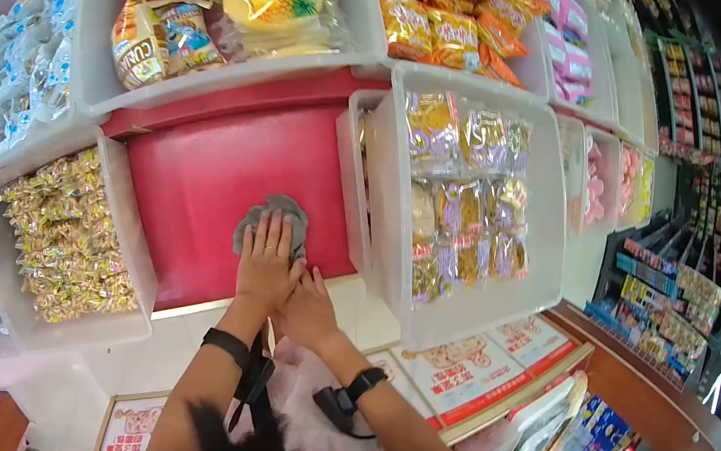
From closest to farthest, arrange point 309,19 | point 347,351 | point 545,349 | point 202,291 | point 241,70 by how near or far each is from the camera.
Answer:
point 309,19 → point 241,70 → point 347,351 → point 202,291 → point 545,349

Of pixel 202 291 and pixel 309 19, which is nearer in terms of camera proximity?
pixel 309 19

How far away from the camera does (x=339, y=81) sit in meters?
0.395

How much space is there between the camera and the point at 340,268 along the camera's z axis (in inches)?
21.22

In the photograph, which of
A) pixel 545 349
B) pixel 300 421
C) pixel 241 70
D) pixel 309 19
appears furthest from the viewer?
pixel 545 349

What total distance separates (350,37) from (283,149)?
0.231 metres

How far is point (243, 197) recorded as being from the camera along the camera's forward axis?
46.1 cm

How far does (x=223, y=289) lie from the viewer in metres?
0.476

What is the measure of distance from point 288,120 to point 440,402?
3.904 ft

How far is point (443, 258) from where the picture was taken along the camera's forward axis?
0.369m

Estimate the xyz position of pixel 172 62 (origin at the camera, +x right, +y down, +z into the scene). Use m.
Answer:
(-0.205, -0.201, 0.263)

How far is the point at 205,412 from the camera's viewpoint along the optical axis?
0.142 metres

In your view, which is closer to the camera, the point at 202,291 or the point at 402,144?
the point at 402,144

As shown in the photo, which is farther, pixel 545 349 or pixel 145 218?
pixel 545 349

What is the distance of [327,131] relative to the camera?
0.480 metres

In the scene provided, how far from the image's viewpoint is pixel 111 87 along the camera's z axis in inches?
8.59

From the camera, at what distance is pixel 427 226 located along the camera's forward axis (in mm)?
379

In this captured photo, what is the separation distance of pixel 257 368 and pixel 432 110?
1.224 ft

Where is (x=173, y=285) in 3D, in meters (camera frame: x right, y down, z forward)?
(-0.327, 0.099, 0.447)

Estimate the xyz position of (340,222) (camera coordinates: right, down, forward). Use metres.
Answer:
(-0.035, -0.006, 0.519)

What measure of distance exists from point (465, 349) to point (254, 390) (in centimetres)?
132.9

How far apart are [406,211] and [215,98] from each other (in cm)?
28.4

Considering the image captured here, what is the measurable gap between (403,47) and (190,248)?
1.437 ft
